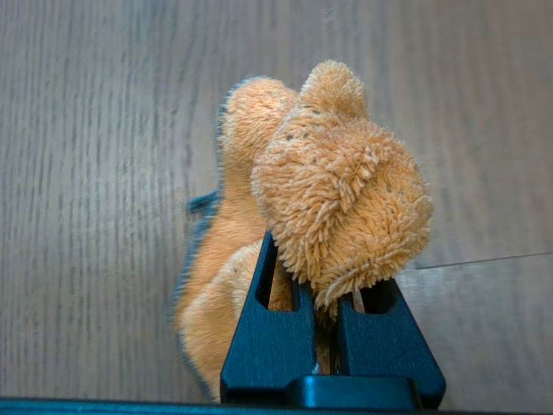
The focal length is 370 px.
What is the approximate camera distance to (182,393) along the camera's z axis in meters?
0.169

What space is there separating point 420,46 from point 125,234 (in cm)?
16.6

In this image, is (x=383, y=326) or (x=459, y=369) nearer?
(x=383, y=326)

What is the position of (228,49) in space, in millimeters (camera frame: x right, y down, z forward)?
(-24, -78, 183)

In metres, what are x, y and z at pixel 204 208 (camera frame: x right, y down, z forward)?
(-0.034, 0.000, 0.177)

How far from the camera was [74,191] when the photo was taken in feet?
0.612

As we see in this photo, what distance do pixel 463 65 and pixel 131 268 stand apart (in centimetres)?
18.3

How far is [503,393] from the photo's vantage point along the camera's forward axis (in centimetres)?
15.1

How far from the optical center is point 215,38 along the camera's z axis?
0.186 m

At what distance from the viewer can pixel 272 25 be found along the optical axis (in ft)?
0.594

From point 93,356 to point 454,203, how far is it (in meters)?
0.183

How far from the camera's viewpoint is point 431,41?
17.0 cm

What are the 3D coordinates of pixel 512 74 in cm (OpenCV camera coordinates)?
(10.7, -6.1, 16.4)

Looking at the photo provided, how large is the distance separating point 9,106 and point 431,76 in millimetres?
217

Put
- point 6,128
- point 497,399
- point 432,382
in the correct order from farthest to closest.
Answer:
point 6,128
point 497,399
point 432,382

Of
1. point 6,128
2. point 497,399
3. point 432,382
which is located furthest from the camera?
point 6,128

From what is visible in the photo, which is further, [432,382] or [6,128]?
[6,128]

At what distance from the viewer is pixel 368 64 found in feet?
0.568

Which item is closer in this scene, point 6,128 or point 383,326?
point 383,326

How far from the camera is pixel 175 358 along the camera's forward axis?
17.2 centimetres

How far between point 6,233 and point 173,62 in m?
0.122

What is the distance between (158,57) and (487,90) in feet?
0.529

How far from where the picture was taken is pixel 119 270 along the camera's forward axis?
180 millimetres
